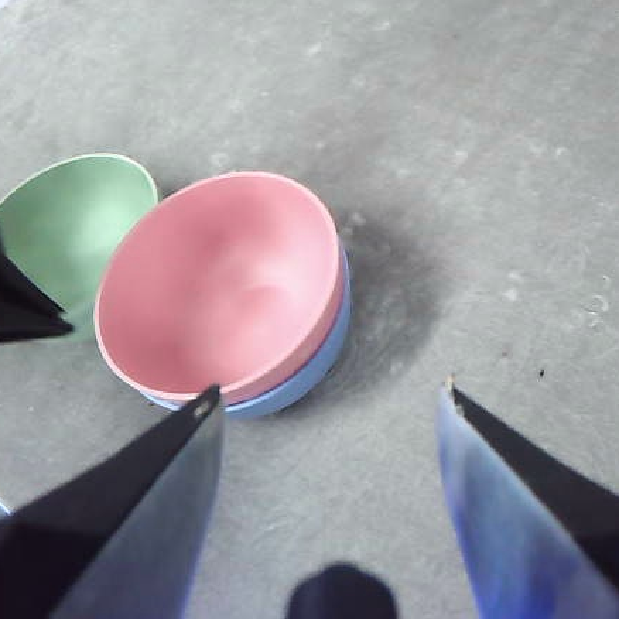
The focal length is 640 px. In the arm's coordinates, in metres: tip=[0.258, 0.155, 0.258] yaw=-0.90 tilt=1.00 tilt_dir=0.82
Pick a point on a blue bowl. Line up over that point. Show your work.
Blue bowl: at (294, 389)
Spot straight below the gripper: (435, 599)
Gap right in the picture: about -0.066 m
Gap up in the picture: about 0.099 m
Picture right, in the arm's axes = (cos(yaw), sin(yaw)) = (cos(-0.90), sin(-0.90)) = (0.622, -0.783)
Picture up, in the arm's axes = (-sin(yaw), cos(yaw)) = (0.783, 0.622)
Move = gap right * picture right + gap up * picture up = -0.066 * (0.622, -0.783) + 0.099 * (0.783, 0.622) = (0.036, 0.113) m
Goal = tip + move = (0.258, 0.155) + (0.036, 0.113) = (0.294, 0.268) m
Distance to move = sqrt(0.036^2 + 0.113^2) = 0.119 m
Lined up before moving (within 0.02 m)? 0.119 >= 0.02, so no
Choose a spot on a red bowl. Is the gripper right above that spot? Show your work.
Red bowl: at (222, 290)
Spot straight below the gripper: (435, 599)
Gap right in the picture: about -0.126 m
Gap up in the picture: about 0.188 m
Picture right, in the arm's axes = (cos(yaw), sin(yaw)) = (cos(-0.90), sin(-0.90)) = (0.622, -0.783)
Picture up, in the arm's axes = (-sin(yaw), cos(yaw)) = (0.783, 0.622)
Move = gap right * picture right + gap up * picture up = -0.126 * (0.622, -0.783) + 0.188 * (0.783, 0.622) = (0.069, 0.216) m
Goal = tip + move = (0.258, 0.155) + (0.069, 0.216) = (0.327, 0.371) m
Distance to move = sqrt(0.069^2 + 0.216^2) = 0.227 m
Lined up (within 0.02 m)? 0.227 >= 0.02, so no
